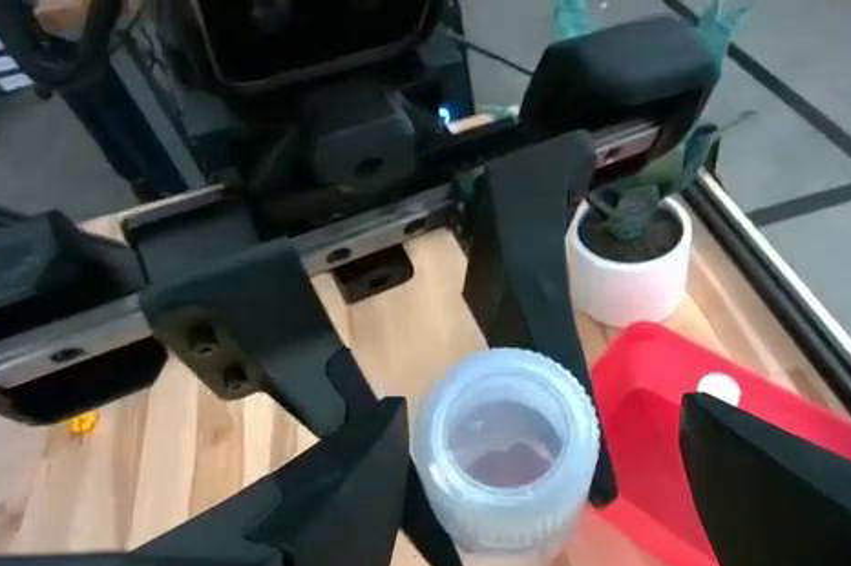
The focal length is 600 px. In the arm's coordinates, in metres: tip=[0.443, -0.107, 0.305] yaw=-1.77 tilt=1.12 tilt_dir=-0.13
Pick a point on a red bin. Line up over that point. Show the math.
Red bin: pixel (647, 426)
Going straight down, the gripper lands at: (559, 428)
Offset right in the picture ≈ 0.058 m
Offset up in the picture ≈ 0.192 m
Picture right, in the arm's axes = (cos(yaw), sin(yaw)) = (cos(-1.77), sin(-1.77)) = (-0.198, -0.980)
Picture up, in the arm's axes = (-sin(yaw), cos(yaw)) = (0.980, -0.198)
Move = offset right × picture right + offset up × picture up = 0.058 × (-0.198, -0.980) + 0.192 × (0.980, -0.198) = (0.177, -0.095) m
Target = tip + move = (0.443, -0.107) + (0.177, -0.095) = (0.620, -0.202) m
Distance to move = √(0.177² + (-0.095)²) = 0.201 m
Lined up before the move (within 0.02 m)? 0.201 ≥ 0.02, so no
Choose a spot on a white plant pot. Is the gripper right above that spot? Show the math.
White plant pot: pixel (630, 272)
Going straight down, the gripper lands at: (559, 428)
Offset right in the picture ≈ 0.058 m
Offset up in the picture ≈ 0.283 m
Picture right, in the arm's axes = (cos(yaw), sin(yaw)) = (cos(-1.77), sin(-1.77)) = (-0.198, -0.980)
Picture up, in the arm's axes = (-sin(yaw), cos(yaw)) = (0.980, -0.198)
Move = offset right × picture right + offset up × picture up = 0.058 × (-0.198, -0.980) + 0.283 × (0.980, -0.198) = (0.266, -0.113) m
Target = tip + move = (0.443, -0.107) + (0.266, -0.113) = (0.709, -0.220) m
Distance to move = √(0.266² + (-0.113)²) = 0.289 m
Lined up (within 0.02 m)? 0.289 ≥ 0.02, so no
